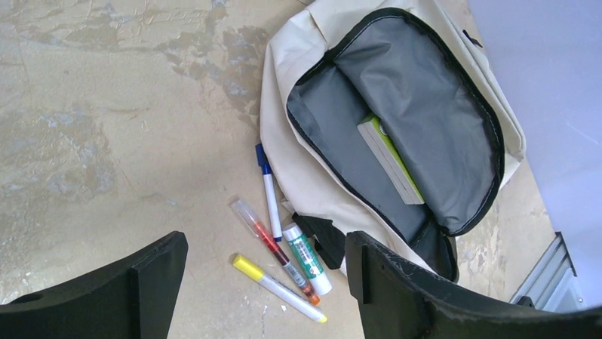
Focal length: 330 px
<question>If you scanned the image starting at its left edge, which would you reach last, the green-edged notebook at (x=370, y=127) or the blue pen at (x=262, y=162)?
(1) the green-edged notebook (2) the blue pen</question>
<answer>(1) the green-edged notebook</answer>
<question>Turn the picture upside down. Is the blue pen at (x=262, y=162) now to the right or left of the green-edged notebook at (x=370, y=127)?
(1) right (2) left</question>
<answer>(1) right</answer>
